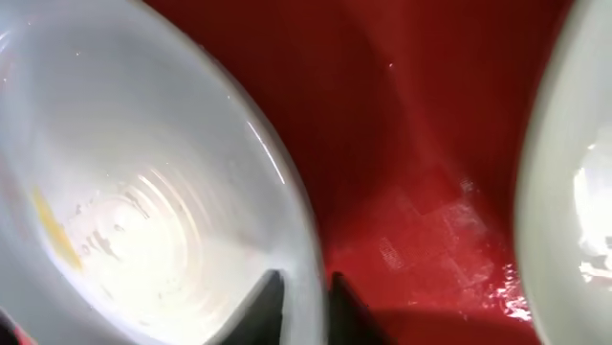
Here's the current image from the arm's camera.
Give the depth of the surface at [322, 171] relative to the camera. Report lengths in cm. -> 9.5 centimetres
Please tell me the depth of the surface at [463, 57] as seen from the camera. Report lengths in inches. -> 2.8 inches
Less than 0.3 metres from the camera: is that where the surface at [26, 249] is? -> yes
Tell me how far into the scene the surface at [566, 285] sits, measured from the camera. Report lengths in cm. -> 7.5 centimetres
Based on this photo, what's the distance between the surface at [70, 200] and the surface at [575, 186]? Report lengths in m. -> 0.174 metres
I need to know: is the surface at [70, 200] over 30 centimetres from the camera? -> no
